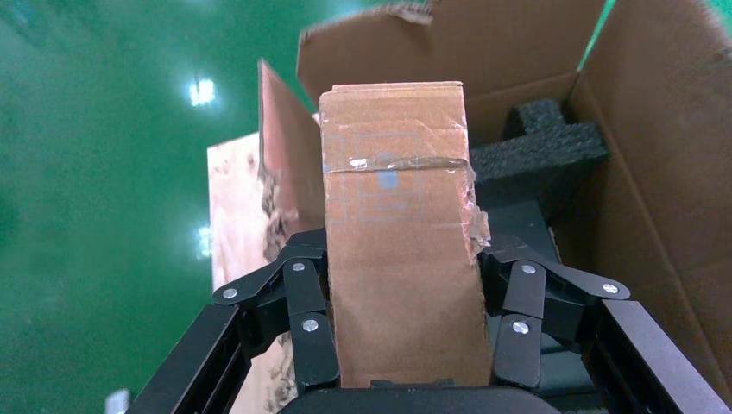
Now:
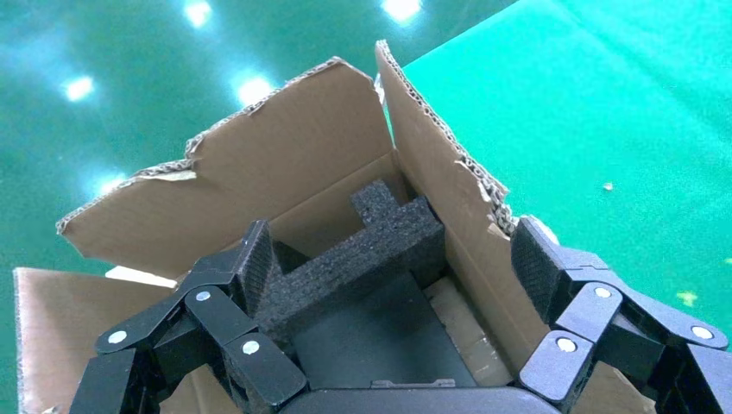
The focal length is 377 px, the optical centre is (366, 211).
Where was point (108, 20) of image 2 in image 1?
out of view
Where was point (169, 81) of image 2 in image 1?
out of view
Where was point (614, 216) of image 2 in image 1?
out of view
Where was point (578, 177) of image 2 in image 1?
out of view
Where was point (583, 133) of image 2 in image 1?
out of view
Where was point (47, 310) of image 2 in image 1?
[278, 111]
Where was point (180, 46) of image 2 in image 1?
out of view
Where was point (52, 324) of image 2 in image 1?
[280, 123]
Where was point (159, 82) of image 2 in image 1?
out of view
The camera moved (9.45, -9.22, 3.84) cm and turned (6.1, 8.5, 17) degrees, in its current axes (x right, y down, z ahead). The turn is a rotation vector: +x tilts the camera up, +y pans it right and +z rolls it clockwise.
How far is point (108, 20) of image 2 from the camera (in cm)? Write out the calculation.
Same point in image 1: out of view, so can't triangulate
Depth ≈ 57.9 cm
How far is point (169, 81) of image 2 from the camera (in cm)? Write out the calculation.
Same point in image 1: out of view, so can't triangulate
Depth ≈ 52.2 cm
